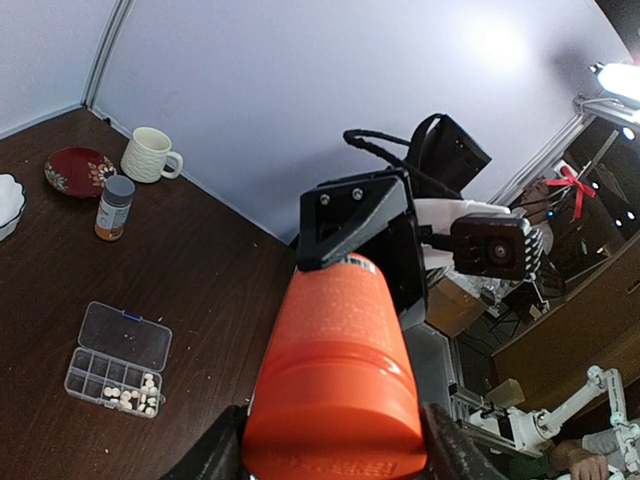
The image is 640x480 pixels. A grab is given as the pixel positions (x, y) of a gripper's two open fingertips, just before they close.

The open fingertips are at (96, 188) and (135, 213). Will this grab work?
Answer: Yes

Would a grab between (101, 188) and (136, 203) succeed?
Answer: Yes

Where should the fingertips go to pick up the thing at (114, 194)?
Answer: [[95, 194], [136, 205]]

